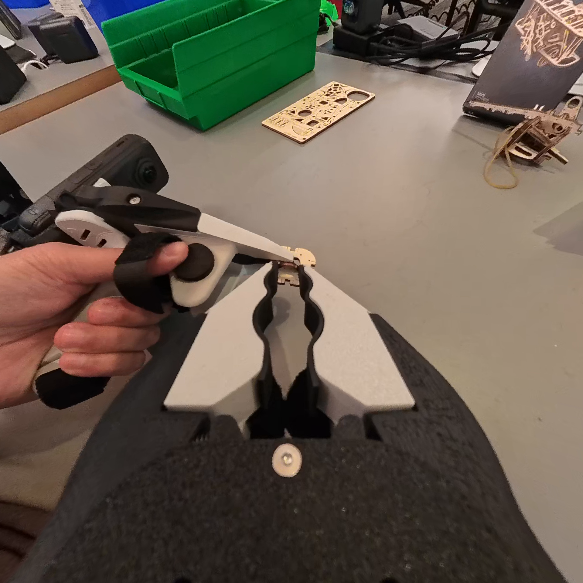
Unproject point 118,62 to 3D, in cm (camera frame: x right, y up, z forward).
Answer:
(-28.7, 38.1, 40.6)

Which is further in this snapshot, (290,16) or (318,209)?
(290,16)

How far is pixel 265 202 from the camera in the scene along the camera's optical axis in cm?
29.1

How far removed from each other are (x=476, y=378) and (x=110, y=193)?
0.883 feet

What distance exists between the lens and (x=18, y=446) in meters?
0.189

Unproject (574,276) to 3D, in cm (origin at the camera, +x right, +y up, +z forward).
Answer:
(23.9, 1.3, 20.7)

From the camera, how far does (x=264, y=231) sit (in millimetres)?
267

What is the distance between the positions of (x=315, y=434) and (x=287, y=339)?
0.071m

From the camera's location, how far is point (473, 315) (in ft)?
0.652

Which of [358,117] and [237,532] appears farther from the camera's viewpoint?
[358,117]

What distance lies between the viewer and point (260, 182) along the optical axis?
0.310 m

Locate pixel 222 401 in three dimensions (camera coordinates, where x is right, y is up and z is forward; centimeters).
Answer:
(-1.8, -2.9, 6.4)

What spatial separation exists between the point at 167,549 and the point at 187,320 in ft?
0.645

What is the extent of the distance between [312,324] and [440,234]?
20.5cm

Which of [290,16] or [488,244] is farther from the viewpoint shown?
[290,16]

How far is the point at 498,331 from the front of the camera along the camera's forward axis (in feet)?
0.624

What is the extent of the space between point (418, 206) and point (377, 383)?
0.256 meters

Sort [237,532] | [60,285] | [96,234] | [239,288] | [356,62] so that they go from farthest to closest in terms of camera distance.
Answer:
1. [356,62]
2. [96,234]
3. [60,285]
4. [239,288]
5. [237,532]

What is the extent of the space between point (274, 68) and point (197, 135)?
0.175 meters

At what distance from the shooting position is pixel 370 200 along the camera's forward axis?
10.87 inches

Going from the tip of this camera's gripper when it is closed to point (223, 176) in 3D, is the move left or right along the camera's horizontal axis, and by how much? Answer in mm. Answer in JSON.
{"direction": "left", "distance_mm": 89}

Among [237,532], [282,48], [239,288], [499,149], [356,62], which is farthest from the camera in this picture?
[356,62]

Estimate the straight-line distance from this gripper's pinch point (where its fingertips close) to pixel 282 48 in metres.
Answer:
0.443

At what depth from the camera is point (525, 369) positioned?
17.5 cm

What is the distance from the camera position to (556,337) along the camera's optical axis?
18.4 cm

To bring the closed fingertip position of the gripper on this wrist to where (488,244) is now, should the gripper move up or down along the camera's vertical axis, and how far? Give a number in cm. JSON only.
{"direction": "up", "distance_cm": 2.9}

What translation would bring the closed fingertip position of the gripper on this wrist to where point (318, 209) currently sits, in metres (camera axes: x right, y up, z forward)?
(0.032, 0.077, 0.124)
